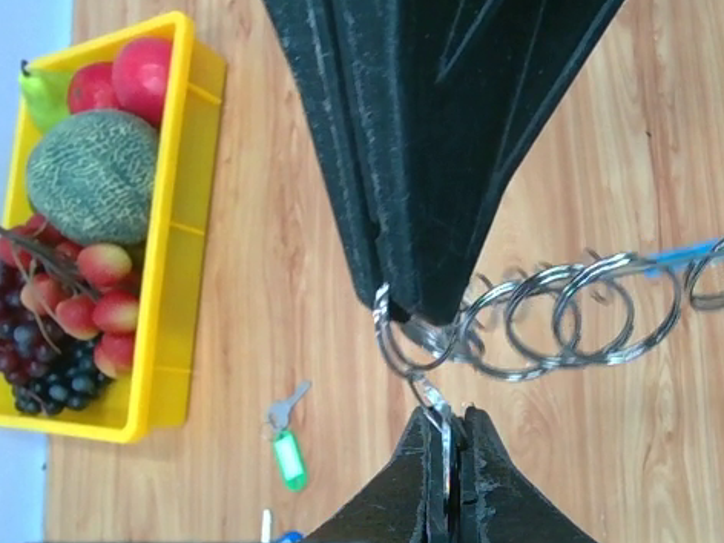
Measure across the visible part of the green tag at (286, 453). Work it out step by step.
Physical span: about 4.7 cm
Endpoints: (280, 433), (299, 490)
Span in the image = sqrt((299 - 280)^2 + (490 - 433)^2) = 60 px
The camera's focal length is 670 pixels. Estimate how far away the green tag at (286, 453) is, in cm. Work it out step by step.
Depth = focal length * physical span / span in the image = 670 * 4.7 / 60 = 52.5 cm
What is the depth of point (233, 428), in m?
0.558
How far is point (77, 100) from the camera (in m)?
0.607
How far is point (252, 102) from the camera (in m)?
0.598
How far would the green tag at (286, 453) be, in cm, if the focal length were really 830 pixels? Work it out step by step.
Depth = focal length * physical span / span in the image = 830 * 4.7 / 60 = 65.0 cm
